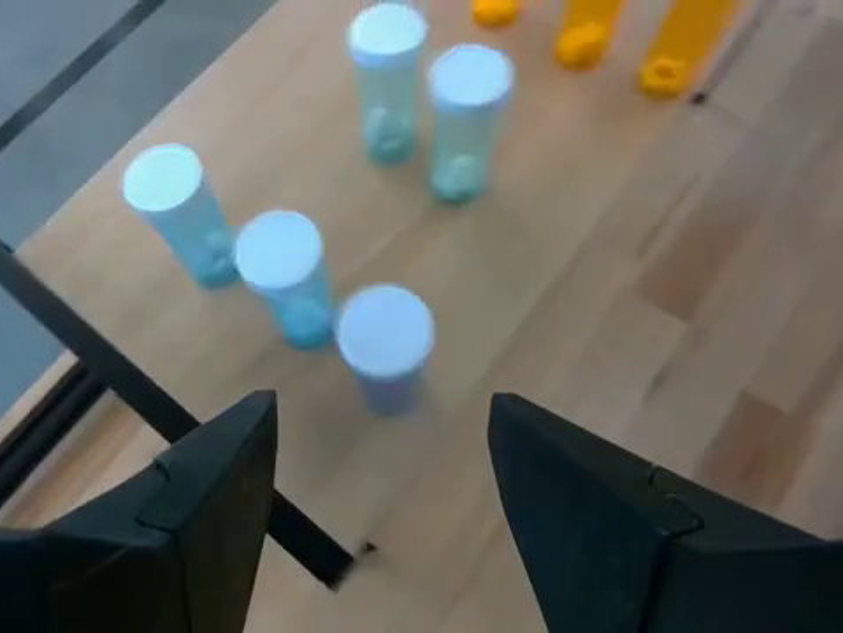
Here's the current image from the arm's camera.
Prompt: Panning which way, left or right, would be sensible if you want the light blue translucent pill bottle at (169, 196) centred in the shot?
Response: Left

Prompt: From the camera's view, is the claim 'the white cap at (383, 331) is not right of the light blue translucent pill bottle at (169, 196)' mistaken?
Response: Yes

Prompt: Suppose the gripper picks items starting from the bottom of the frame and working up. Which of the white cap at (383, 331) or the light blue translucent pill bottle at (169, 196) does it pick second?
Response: The light blue translucent pill bottle

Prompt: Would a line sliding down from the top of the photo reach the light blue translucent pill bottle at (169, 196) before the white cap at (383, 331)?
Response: Yes

